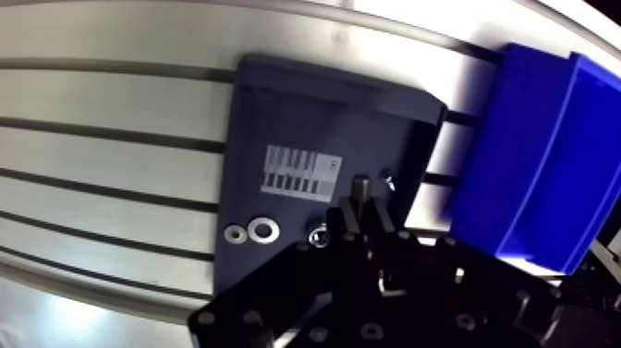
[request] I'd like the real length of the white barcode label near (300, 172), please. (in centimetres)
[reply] Roughly 5 cm
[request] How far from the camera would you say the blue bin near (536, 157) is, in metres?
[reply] Roughly 0.17 m
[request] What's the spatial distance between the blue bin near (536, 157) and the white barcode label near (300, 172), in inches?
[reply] Roughly 6 in
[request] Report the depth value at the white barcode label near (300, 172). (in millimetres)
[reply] Roughly 241 mm
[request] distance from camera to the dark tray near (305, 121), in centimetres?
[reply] Roughly 22 cm
